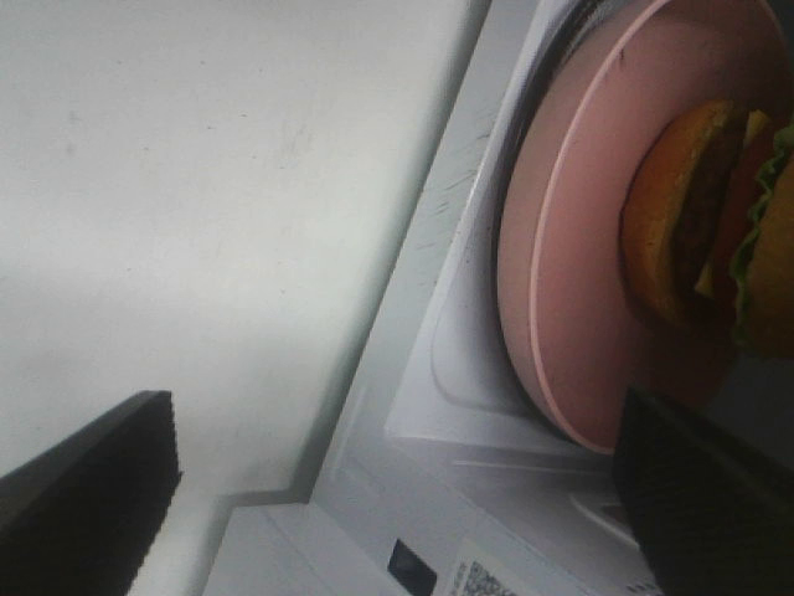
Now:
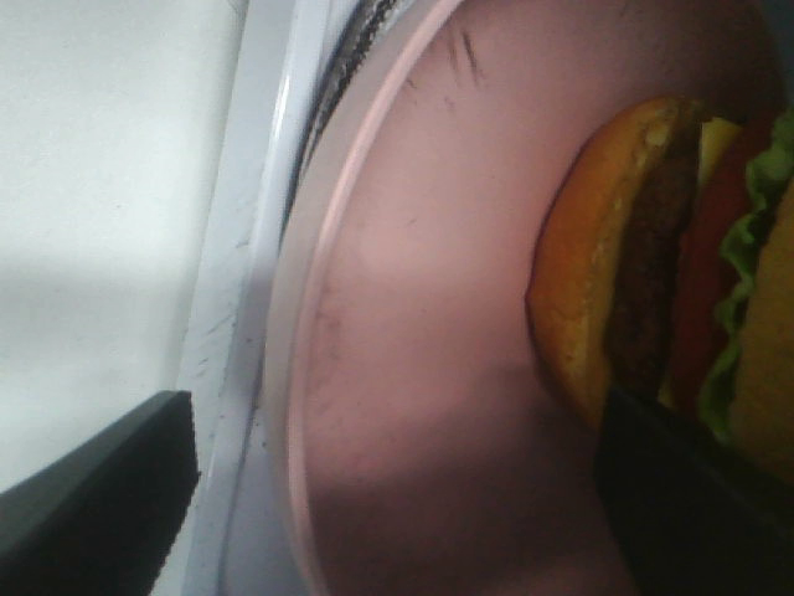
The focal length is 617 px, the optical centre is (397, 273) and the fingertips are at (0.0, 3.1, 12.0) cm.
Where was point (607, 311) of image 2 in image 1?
[677, 217]
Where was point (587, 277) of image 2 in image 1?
[670, 194]
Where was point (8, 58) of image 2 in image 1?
out of view
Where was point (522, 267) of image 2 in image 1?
[622, 192]
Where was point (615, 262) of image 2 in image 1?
[686, 188]
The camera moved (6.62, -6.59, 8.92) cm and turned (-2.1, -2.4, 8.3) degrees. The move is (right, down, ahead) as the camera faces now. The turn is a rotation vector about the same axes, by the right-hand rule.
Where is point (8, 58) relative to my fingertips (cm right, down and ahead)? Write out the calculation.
Match in image 1: out of view, so can't triangulate
Depth ≈ 15.1 cm
Right of the camera = (x − centre x) × depth ÷ focal length = (8 − 397) × 15.1 ÷ 617 = -9.5 cm
Down from the camera = (y − centre y) × depth ÷ focal length = (58 − 273) × 15.1 ÷ 617 = -5.3 cm
From the fingertips = (right, down, depth) − fingertips = (-9.5, -5.3, 15.1) − (0.0, 3.1, 12.0) = (-9.5, -8.4, 3.1) cm
Would the fingertips close on that exact spot? no
